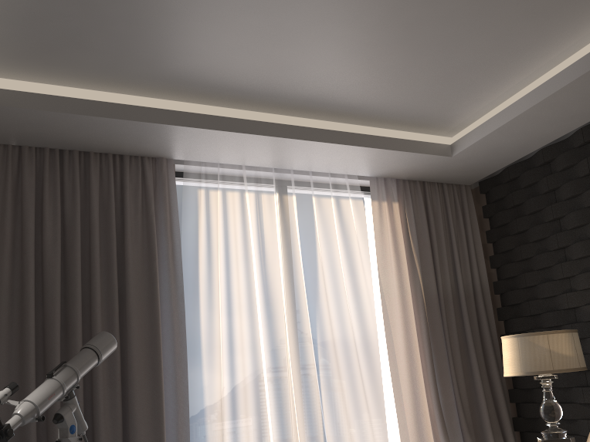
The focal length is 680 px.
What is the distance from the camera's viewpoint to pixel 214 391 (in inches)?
160

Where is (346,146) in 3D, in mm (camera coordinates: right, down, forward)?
(327, -470, 4290)

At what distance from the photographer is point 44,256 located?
12.4 ft

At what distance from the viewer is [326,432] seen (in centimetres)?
442

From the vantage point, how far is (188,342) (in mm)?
4100

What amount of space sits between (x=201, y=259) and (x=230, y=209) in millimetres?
379

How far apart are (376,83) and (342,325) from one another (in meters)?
1.69

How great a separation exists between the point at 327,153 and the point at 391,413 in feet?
5.99

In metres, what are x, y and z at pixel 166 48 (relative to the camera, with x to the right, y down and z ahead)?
(-0.61, -0.83, 3.27)

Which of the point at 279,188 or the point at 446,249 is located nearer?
the point at 279,188

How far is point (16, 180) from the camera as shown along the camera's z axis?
12.7 feet

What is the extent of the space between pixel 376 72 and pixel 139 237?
168 cm

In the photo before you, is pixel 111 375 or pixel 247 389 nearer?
pixel 111 375

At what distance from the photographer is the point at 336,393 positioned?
445 cm

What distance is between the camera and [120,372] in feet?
12.4

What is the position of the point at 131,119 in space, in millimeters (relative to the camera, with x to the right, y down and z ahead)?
(-864, -542, 3653)

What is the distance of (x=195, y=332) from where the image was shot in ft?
13.6

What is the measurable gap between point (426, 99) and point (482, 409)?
2.25 meters

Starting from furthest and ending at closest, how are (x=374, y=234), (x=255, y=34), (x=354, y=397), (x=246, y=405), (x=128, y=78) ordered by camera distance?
(x=374, y=234)
(x=354, y=397)
(x=246, y=405)
(x=128, y=78)
(x=255, y=34)

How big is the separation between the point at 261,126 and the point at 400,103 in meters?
0.87

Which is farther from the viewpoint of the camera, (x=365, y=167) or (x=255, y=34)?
(x=365, y=167)

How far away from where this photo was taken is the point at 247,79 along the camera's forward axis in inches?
144

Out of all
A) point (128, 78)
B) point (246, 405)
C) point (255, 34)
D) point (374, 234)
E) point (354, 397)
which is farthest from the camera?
point (374, 234)
